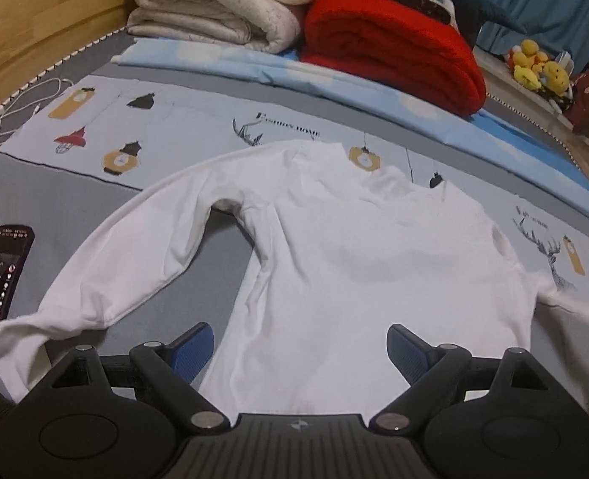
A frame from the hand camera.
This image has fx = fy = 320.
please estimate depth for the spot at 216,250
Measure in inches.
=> The depth is 14.6 in.
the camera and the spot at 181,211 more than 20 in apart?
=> No
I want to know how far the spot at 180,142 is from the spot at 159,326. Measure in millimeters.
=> About 311 mm apart.
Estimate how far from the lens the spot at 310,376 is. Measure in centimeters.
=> 29.5 cm from the camera.
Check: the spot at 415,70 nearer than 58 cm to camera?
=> No
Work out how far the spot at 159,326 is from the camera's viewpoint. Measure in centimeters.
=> The depth is 29.9 cm.
